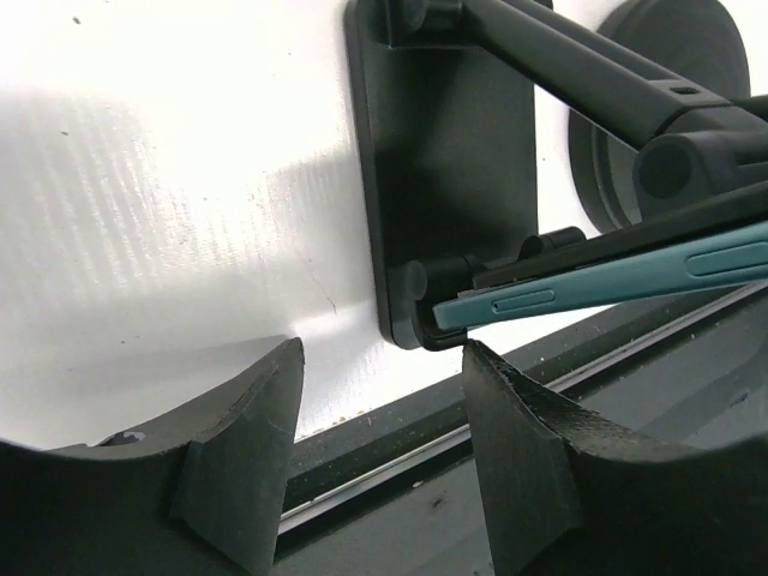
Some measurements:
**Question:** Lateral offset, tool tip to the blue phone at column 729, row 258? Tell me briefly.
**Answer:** 2.1 inches right.

